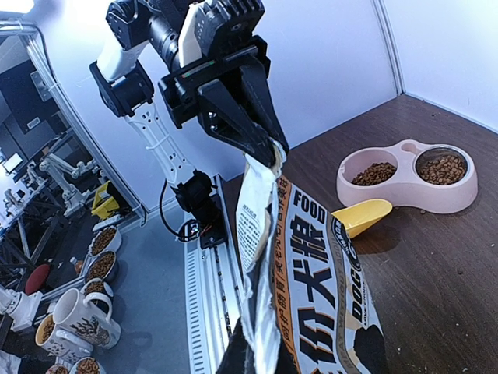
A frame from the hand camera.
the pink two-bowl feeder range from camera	434 millimetres
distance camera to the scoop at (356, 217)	435 millimetres
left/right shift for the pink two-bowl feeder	281 millimetres right
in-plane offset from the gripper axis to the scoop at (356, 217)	179 millimetres right, 140 millimetres down
